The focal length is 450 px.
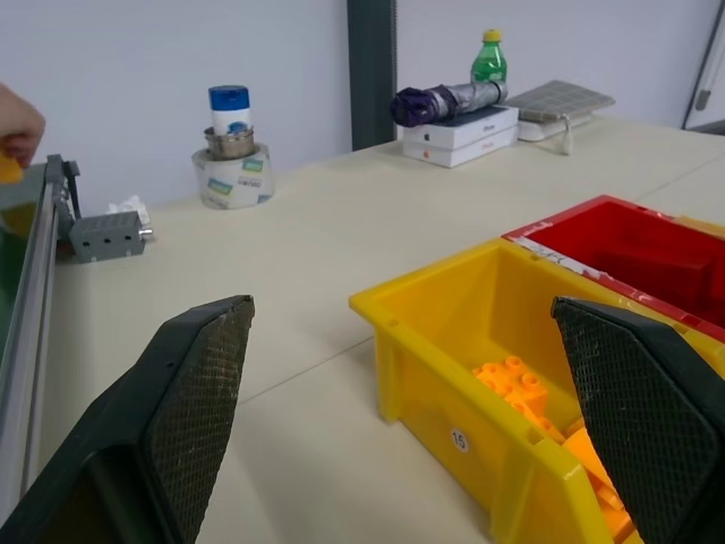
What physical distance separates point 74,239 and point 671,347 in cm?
50.5

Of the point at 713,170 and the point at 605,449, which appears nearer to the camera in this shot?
the point at 605,449

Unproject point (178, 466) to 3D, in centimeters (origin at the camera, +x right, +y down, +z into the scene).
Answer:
(-2.6, 2.8, 6.4)

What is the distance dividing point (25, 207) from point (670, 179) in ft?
2.434

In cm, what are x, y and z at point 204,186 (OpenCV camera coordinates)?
(-19.2, -10.7, 54.6)

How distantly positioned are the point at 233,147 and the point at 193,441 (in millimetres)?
510

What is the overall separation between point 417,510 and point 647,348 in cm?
18.1

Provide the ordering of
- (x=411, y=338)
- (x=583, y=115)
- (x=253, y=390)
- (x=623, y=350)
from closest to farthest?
(x=623, y=350) → (x=411, y=338) → (x=253, y=390) → (x=583, y=115)

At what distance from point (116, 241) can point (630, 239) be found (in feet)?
1.535

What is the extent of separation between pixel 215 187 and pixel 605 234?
420 mm

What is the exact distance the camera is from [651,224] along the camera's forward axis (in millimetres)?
316

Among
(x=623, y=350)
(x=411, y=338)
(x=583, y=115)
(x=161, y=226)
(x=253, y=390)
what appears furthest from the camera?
(x=583, y=115)

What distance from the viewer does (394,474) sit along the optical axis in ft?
0.774

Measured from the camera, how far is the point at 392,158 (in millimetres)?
697

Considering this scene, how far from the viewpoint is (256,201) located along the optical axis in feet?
1.828

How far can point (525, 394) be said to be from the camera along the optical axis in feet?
0.795

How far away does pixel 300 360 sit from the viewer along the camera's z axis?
313 mm

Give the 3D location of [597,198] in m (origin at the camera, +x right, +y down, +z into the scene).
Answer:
(0.181, -0.058, 0.340)

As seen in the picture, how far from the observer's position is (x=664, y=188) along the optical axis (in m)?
0.552

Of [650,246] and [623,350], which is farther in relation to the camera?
[650,246]

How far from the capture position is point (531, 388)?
24.2 cm

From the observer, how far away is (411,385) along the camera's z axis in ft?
0.777

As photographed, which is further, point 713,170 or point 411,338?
point 713,170
